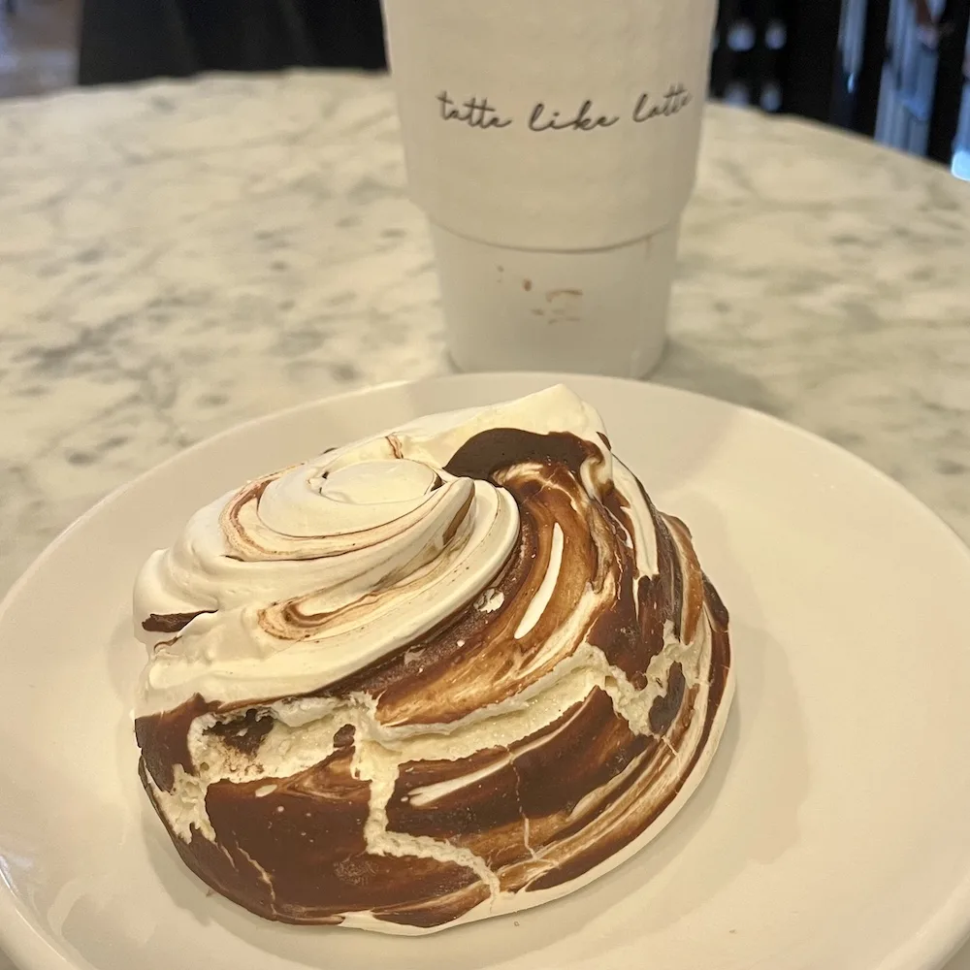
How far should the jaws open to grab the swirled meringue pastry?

108 millimeters

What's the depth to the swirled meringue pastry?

281 millimeters

